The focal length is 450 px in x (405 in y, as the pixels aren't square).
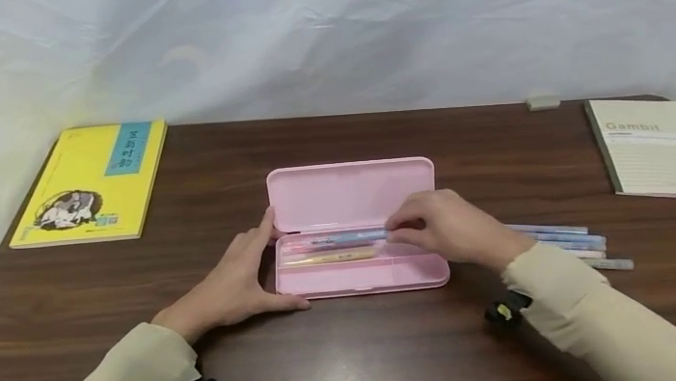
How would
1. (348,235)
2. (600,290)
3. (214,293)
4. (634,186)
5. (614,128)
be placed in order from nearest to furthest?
1. (600,290)
2. (214,293)
3. (348,235)
4. (634,186)
5. (614,128)

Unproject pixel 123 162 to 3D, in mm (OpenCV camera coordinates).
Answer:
(-321, -47, 667)

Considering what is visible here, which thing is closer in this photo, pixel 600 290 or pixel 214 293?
pixel 600 290

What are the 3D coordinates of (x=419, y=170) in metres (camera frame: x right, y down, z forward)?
(0.099, -0.027, 0.542)

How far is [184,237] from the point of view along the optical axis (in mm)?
591

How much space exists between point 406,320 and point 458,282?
7.8cm

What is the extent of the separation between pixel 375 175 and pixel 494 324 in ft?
0.728

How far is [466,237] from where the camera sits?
17.17 inches

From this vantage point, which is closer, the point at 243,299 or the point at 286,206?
the point at 243,299

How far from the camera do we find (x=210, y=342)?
1.611 feet

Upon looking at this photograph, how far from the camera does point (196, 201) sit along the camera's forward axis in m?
0.624

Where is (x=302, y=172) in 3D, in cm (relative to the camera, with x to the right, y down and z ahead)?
(-4.3, -2.4, 53.8)

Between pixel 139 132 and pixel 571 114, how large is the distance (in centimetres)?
68.5

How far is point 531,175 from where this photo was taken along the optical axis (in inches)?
23.89

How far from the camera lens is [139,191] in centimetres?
62.7

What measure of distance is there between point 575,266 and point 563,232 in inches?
7.20

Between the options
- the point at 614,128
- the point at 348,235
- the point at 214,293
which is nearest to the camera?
the point at 214,293

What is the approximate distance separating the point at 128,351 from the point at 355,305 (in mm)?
235

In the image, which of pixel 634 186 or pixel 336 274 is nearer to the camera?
pixel 336 274

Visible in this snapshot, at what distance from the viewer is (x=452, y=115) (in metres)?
0.709

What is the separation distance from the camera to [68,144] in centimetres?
69.3

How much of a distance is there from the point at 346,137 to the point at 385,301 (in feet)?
0.952

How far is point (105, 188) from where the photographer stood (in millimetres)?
634
